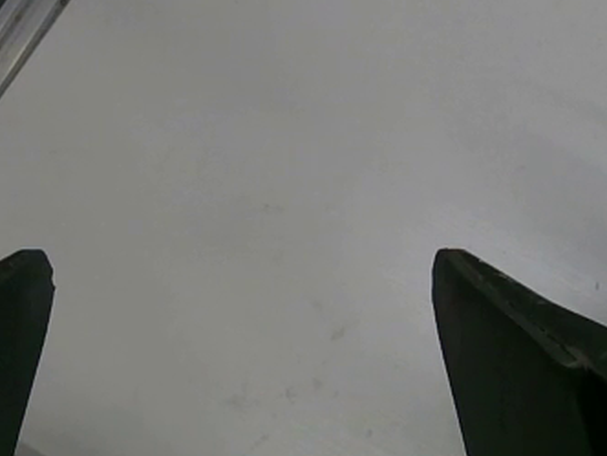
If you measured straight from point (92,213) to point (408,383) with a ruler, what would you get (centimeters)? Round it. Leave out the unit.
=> 24
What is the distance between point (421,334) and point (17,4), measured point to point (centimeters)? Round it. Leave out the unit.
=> 38
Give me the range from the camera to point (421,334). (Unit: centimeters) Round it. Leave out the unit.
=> 48
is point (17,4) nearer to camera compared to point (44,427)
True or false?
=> false
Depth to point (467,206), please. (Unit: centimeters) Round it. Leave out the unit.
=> 49
